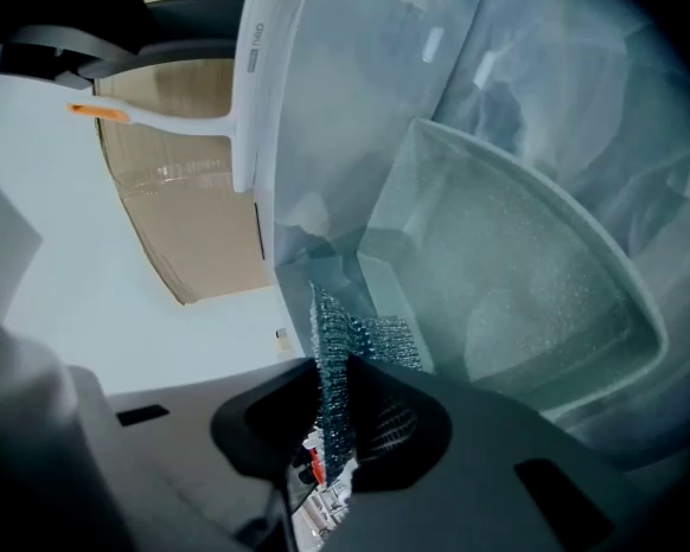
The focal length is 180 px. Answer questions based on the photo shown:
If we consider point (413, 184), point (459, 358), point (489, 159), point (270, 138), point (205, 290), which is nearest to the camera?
point (489, 159)

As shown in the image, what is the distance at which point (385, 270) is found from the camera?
0.20 meters

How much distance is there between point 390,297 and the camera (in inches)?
7.27

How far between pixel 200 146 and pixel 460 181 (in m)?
0.28

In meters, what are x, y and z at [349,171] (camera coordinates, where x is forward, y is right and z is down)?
(0.133, 0.004, -0.085)

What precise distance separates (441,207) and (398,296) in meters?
0.10

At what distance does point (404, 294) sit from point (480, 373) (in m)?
0.10

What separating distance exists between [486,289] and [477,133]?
11.8cm

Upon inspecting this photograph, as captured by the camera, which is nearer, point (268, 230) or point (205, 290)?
point (268, 230)

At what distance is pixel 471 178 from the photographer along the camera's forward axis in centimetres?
10.0

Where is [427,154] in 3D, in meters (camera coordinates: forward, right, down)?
(0.122, 0.068, -0.099)

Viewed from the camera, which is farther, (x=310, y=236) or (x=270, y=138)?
(x=310, y=236)

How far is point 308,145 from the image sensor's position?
10.3cm

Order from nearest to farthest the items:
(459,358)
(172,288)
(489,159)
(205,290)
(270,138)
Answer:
1. (489,159)
2. (270,138)
3. (459,358)
4. (172,288)
5. (205,290)

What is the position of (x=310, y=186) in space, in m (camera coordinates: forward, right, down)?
(0.129, -0.027, -0.070)

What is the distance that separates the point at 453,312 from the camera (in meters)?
0.13

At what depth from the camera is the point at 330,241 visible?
0.619 feet

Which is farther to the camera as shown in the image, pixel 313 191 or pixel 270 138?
pixel 313 191

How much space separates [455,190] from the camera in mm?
115

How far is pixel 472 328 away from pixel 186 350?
0.83 m

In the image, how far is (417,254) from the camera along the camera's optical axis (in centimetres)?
16.9

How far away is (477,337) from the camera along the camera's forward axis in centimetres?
11.2
